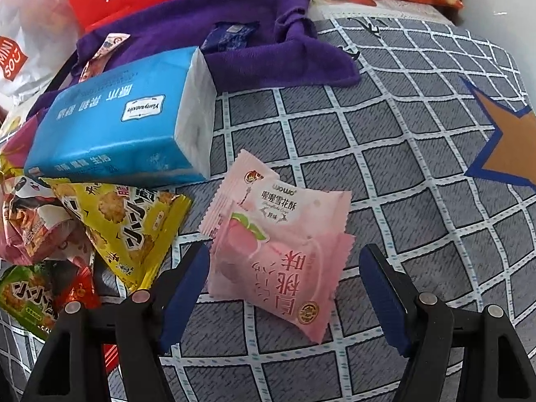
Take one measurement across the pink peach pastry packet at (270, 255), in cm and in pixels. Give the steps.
Physical size ≈ 6.4 cm
Edges: (252, 304), (298, 187)
Apparent size = sqrt((298 - 252)^2 + (304 - 187)^2) = 126 px
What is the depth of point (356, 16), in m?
0.25
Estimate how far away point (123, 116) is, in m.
0.12
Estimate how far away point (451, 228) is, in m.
0.13
